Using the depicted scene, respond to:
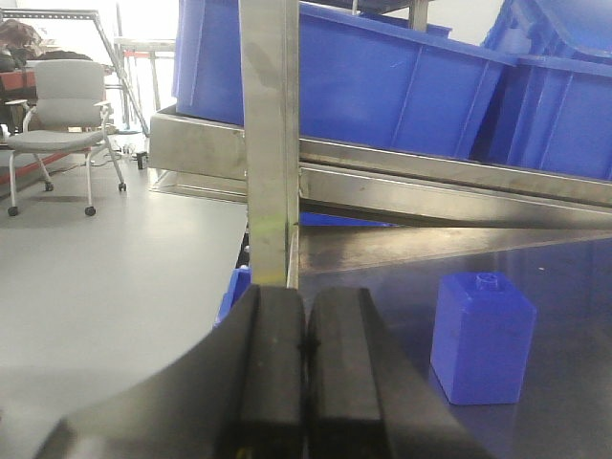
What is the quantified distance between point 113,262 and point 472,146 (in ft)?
5.962

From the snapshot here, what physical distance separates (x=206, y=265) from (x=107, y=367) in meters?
0.699

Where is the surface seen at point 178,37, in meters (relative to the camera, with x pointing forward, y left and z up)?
(0.611, 0.148, 0.219)

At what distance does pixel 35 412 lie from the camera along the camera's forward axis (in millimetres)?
1284

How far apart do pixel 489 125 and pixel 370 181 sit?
0.876ft

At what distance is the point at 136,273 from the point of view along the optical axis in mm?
2020

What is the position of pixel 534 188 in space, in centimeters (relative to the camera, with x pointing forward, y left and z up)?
(62.8, -31.9, 2.5)

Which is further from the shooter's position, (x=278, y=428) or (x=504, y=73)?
(x=504, y=73)

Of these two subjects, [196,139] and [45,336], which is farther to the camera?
[45,336]

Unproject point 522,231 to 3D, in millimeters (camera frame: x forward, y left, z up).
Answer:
(573, -278, -29)

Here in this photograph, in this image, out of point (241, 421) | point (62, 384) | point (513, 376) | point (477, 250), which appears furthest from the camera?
point (62, 384)

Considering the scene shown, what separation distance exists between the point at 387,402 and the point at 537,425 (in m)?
0.265

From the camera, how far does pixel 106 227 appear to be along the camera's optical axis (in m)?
2.519

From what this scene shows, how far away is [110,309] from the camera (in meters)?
1.766

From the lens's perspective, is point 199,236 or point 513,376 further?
point 199,236

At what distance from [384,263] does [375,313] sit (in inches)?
15.43

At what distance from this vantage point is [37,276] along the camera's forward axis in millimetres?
2010

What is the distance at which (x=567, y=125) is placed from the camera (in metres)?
0.628

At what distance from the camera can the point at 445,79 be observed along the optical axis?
65.8 cm

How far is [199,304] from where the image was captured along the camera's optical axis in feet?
5.863

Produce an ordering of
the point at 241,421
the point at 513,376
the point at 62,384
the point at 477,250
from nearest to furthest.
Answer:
1. the point at 241,421
2. the point at 513,376
3. the point at 477,250
4. the point at 62,384

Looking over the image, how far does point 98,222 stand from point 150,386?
8.904 feet

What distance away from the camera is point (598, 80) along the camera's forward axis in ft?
1.988
